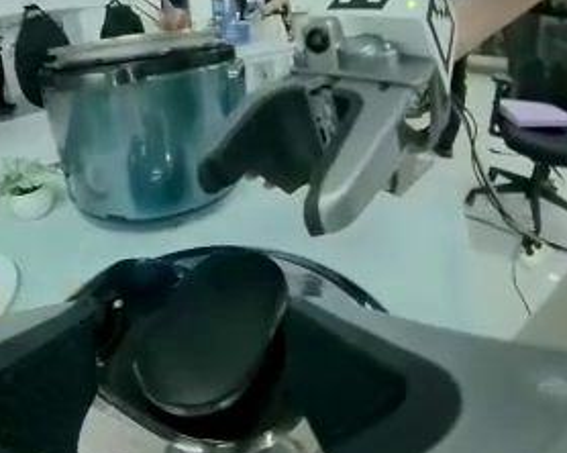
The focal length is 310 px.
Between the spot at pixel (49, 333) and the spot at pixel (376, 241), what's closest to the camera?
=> The spot at pixel (49, 333).
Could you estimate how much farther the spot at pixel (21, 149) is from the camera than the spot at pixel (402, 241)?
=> 28.0 cm.
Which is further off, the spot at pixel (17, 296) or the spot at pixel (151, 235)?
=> The spot at pixel (151, 235).
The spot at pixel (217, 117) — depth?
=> 30.7 cm.
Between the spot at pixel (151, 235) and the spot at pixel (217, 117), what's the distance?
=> 15.6 cm.
